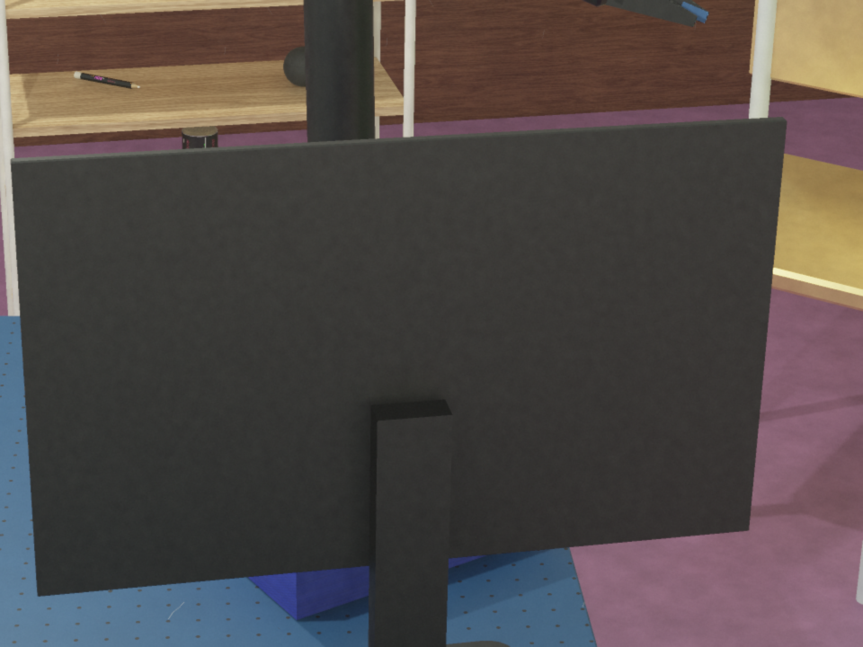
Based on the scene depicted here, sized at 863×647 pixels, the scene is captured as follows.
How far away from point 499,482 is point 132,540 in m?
0.274

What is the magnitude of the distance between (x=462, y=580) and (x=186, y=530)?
1.226ft

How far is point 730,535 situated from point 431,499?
167.0 cm

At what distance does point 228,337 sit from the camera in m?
1.573

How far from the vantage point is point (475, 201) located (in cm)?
156.9

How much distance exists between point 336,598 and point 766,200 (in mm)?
528

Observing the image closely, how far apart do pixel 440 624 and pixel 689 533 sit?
0.682ft

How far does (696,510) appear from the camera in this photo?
1.718m

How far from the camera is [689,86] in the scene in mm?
4906

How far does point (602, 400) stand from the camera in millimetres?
1659

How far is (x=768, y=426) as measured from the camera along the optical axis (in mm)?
3548

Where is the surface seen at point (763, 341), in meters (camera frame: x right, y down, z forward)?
(0.247, 0.014, 1.667)

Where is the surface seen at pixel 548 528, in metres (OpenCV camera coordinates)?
(0.089, 0.155, 1.696)

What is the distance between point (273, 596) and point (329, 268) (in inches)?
16.89

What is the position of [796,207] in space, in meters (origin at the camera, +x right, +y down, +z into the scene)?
(0.514, -0.164, 3.159)

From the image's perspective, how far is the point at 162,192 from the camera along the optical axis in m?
1.517

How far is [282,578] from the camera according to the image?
187.3 cm

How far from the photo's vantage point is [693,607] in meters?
3.055
